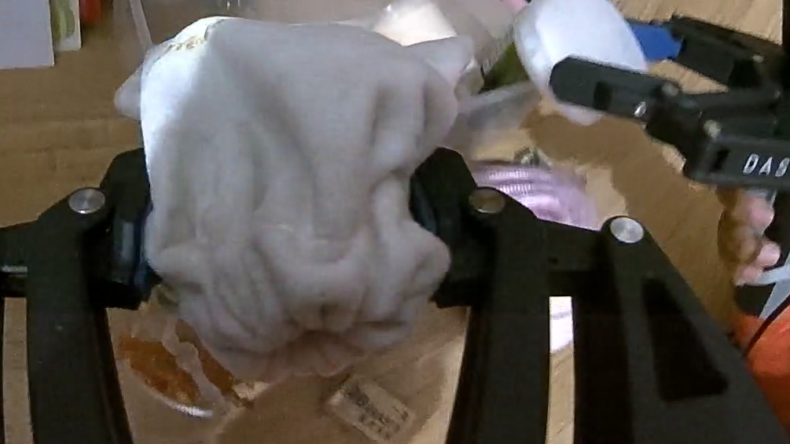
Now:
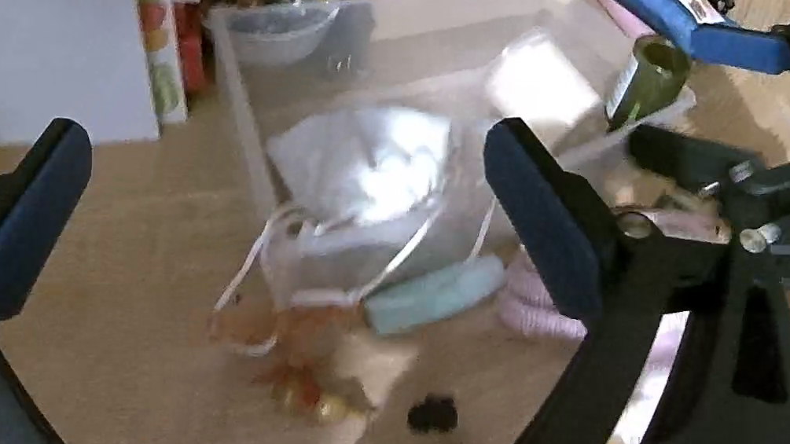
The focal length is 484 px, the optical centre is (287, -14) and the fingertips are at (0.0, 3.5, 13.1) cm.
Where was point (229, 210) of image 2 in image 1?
[121, 139]
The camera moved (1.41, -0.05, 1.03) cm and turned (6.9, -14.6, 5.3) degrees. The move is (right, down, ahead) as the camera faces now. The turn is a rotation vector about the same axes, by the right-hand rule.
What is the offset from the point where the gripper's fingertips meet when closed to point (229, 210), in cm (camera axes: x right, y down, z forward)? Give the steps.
Same point in image 1: (121, 139)
Lens distortion: too large to triangulate
Estimated depth ≈ 24.6 cm
Right of the camera ≈ -3.2 cm
Down from the camera ≈ 12.4 cm
From the fingertips = (right, down, depth) − fingertips = (-3.2, 12.4, 24.6) − (0.0, 3.5, 13.1) = (-3.2, 8.9, 11.5) cm
If I closed now, would that point be between the fingertips? no
